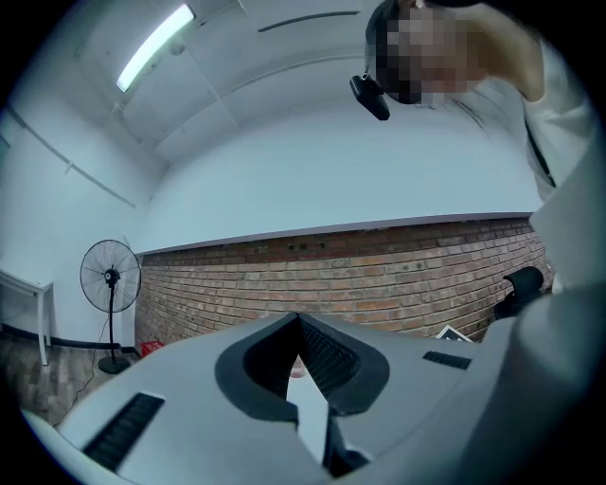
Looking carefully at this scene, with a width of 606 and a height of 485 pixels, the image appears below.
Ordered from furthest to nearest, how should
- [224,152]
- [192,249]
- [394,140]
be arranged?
[224,152]
[192,249]
[394,140]

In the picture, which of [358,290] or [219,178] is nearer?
[358,290]

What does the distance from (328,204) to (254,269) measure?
633 mm

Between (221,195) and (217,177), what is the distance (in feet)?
0.992

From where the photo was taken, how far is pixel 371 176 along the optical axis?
77.8 cm

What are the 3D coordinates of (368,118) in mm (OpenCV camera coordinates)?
(593, -1133, 989)

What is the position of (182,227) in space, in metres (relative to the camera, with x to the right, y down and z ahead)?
(-1.134, -0.143, 1.098)

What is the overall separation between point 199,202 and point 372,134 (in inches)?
63.40

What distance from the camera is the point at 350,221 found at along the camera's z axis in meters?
0.718

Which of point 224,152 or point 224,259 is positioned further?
point 224,152

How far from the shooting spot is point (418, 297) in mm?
625

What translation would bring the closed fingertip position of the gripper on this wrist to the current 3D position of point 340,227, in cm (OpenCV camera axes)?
(19.4, -13.7, 65.5)

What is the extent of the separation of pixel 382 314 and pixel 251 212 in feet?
3.241

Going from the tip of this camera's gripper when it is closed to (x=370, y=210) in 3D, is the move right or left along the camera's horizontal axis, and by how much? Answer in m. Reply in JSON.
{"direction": "right", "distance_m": 0.349}

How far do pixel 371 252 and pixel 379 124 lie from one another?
1120 mm

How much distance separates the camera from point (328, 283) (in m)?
0.780

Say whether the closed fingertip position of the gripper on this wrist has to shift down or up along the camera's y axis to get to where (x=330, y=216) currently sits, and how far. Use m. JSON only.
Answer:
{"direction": "up", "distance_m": 0.197}

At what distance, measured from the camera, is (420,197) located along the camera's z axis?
661 mm

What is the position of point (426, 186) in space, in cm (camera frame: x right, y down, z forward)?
(74.3, -34.5, 67.2)

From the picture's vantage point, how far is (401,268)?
703 millimetres

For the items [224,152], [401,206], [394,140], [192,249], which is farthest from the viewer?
[224,152]

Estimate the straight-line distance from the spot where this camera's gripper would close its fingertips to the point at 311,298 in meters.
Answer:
0.713

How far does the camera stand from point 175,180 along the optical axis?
1.551m

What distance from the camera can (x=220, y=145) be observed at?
4.803 ft

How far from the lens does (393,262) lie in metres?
0.726

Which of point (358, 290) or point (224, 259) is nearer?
point (358, 290)

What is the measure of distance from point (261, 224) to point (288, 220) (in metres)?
0.174
